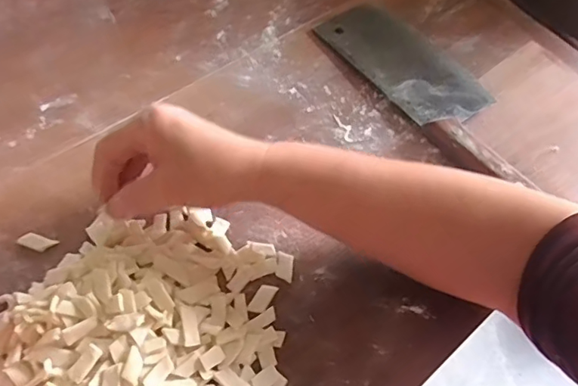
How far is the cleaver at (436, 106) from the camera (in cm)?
48.2
